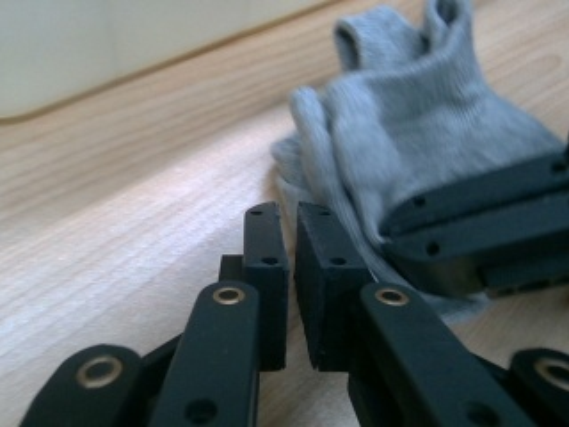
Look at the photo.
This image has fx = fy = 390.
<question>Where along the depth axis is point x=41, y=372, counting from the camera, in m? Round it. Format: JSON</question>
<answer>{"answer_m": 0.09}</answer>
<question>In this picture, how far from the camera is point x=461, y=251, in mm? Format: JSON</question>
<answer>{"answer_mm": 75}</answer>
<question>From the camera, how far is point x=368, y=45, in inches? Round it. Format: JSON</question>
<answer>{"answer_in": 4}</answer>
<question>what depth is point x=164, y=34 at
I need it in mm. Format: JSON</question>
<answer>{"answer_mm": 132}</answer>
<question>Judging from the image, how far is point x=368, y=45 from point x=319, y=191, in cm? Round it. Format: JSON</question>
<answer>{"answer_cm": 4}</answer>
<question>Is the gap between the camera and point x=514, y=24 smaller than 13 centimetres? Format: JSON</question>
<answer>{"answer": false}</answer>
